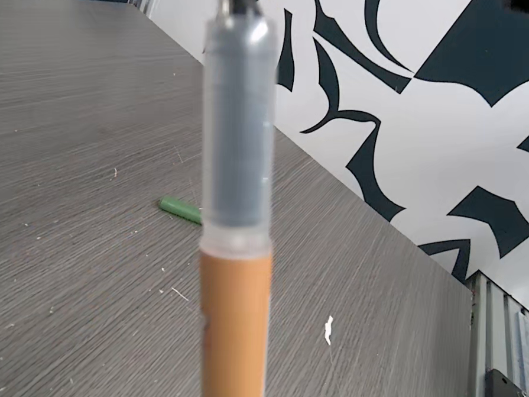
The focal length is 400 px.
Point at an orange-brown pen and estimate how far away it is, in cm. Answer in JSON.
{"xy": [240, 338], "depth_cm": 6.3}
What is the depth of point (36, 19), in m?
0.522
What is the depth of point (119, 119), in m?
0.453
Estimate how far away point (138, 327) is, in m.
0.286
